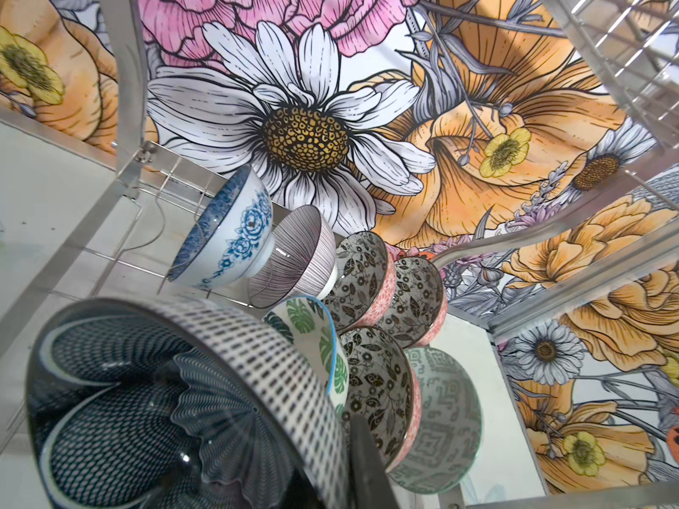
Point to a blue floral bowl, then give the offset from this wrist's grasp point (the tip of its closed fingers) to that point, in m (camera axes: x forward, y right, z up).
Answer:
[229,238], offset (0.123, -0.081, 0.066)

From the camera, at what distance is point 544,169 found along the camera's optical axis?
1.294 ft

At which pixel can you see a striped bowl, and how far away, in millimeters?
(295, 255), 337 millimeters

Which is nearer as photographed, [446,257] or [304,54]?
[304,54]

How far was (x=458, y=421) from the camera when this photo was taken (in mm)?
251

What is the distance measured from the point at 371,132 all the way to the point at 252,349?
0.332 metres

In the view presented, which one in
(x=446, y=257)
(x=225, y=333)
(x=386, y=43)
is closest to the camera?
(x=225, y=333)

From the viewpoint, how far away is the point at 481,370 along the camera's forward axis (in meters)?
0.514

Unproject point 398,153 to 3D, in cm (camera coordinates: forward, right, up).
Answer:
(37.2, 7.5, 11.9)

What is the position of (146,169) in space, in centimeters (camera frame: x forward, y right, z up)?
(31.6, -21.2, 8.7)

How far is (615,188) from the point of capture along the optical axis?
0.251 metres

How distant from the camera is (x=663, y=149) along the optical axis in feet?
0.742

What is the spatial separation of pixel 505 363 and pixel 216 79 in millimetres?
721

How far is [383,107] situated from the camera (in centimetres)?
33.3

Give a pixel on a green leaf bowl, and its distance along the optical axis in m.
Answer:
(313, 335), 0.250 m

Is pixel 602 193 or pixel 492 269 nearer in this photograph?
pixel 602 193

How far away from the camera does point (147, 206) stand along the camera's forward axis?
32.8 cm

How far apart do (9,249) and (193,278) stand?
0.164 m

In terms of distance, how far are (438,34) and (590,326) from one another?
1.805ft

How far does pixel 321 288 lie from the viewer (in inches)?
10.68

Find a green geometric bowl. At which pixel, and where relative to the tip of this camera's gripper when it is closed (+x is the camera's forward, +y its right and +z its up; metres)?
(440,405), offset (0.193, 0.105, -0.090)
